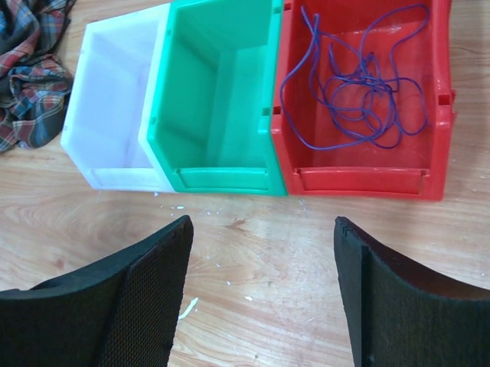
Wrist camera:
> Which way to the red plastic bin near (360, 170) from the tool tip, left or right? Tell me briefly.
The red plastic bin near (360, 170)? right.
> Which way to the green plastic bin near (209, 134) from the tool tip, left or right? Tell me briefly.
The green plastic bin near (209, 134)? left.
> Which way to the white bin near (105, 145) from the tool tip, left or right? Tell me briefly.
The white bin near (105, 145)? left.
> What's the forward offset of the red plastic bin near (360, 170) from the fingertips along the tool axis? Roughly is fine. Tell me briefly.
About 9 centimetres, forward only.
